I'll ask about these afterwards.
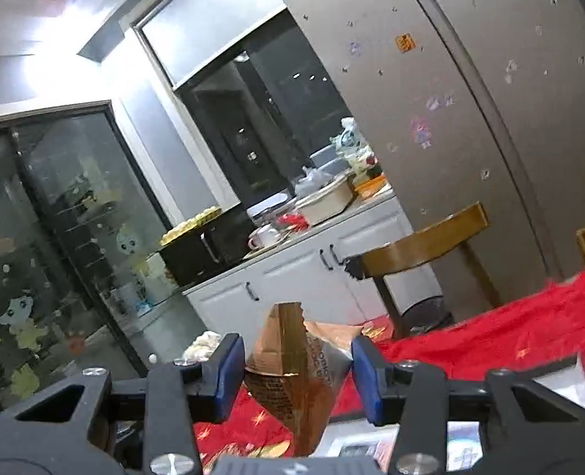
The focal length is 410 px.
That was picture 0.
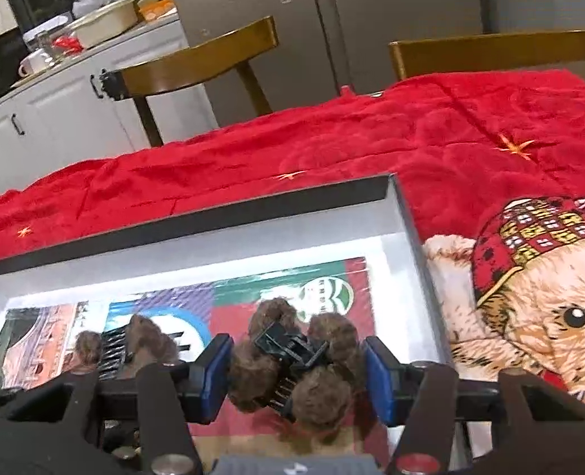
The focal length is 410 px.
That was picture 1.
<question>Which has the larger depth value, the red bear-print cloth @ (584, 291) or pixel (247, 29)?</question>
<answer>pixel (247, 29)</answer>
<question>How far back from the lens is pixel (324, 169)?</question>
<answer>31 cm</answer>
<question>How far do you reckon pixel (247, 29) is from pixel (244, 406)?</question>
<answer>88 cm</answer>
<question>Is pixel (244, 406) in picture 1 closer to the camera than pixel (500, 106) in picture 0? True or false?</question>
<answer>true</answer>
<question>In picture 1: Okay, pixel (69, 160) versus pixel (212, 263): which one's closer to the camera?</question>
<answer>pixel (212, 263)</answer>
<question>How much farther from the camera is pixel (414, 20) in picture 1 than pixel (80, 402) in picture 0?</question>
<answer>105 cm</answer>
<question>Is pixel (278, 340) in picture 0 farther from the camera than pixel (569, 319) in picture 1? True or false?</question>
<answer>false</answer>
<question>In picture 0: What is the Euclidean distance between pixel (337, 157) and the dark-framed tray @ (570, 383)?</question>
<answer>189 cm</answer>
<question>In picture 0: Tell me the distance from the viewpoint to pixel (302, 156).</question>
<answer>238 cm</answer>
